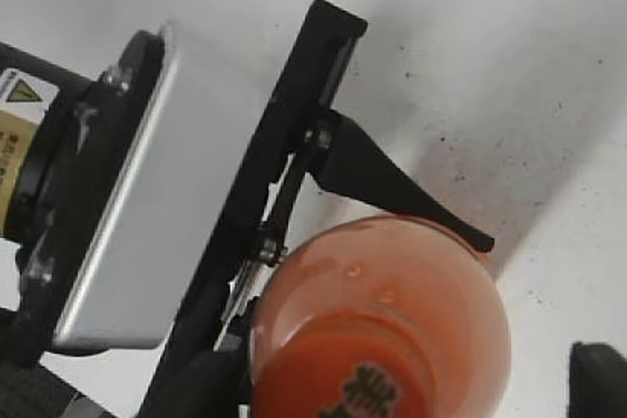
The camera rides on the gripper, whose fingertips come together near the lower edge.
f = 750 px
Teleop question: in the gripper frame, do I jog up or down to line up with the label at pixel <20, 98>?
Up
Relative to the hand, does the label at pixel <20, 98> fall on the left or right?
Left
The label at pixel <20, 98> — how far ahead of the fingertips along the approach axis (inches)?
4.3 in
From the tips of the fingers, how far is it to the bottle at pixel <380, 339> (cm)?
1.5 cm
